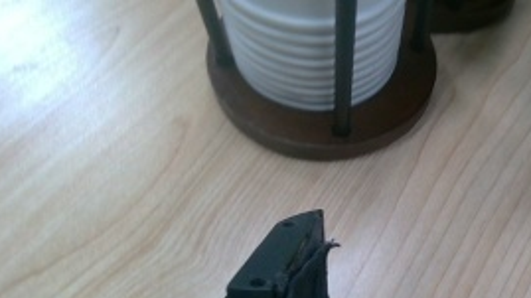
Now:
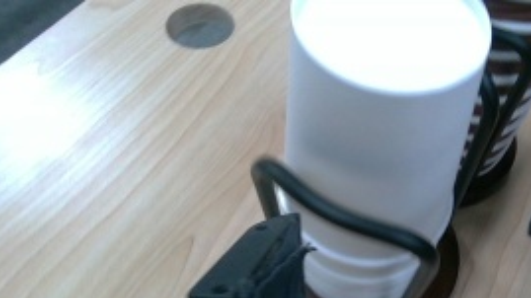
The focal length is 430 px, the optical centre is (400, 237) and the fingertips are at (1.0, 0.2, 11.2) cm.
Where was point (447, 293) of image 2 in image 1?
[415, 109]
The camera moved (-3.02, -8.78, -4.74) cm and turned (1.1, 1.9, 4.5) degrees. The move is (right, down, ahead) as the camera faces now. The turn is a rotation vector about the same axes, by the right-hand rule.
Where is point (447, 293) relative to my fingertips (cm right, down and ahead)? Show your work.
In image 1: (415, 109)
Lens distortion: small
With the camera's turn undone = (415, 109) rotated by (-1.1, -1.9, -4.5) degrees = (391, 118)
Shift in y = 118 - 293 = -175 px
Pixels from centre = 118 - 237 = -119 px
Depth = (focal length * move down - pixels from centre * move ahead) / shift = (430 * (-8.78) - (-119) * (-4.74)) / (-175) = (-3775.4 - 564.06) / (-175) = -4339.46 / (-175) = 24.8 cm
Right of the camera = (x - centre x) * depth / focal length = (447 - 400) * 24.8 / 430 = 2.7 cm
Down from the camera = (y - centre y) * depth / focal length = (293 - 237) * 24.8 / 430 = 3.2 cm
Offset = (right, down, depth) - fingertips = (2.7, 3.2, 24.8) - (1.0, 0.2, 11.2) = (1.7, 3.0, 13.6) cm
Between the fingers? no
